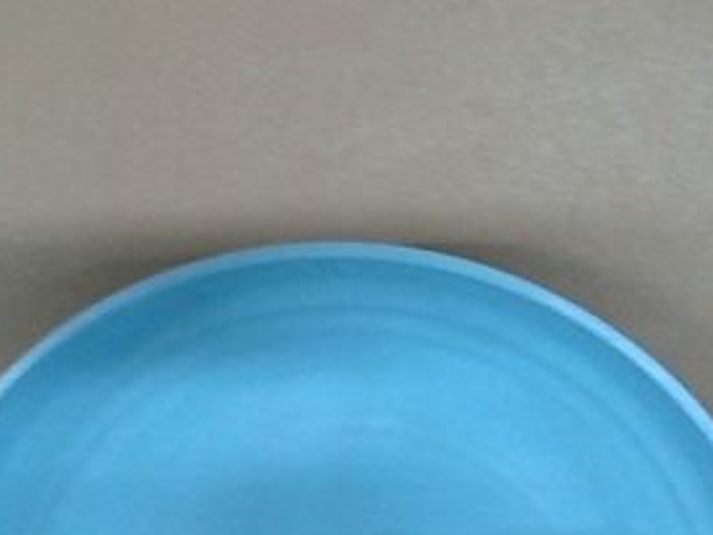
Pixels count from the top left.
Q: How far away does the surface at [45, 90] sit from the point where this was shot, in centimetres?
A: 23.2 cm
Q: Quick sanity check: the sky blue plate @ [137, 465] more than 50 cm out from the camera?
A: nope
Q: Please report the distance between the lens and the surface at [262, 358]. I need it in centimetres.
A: 22.1 cm
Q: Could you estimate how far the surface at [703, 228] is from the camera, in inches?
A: 8.6 in
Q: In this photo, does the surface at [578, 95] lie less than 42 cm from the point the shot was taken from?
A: yep
